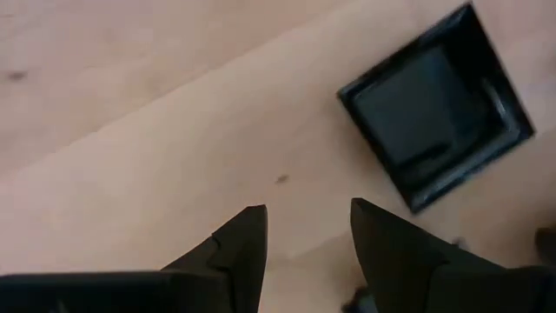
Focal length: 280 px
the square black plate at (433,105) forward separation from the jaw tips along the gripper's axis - 1.0 inches
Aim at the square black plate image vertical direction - up
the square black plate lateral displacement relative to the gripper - 2.2 inches to the right
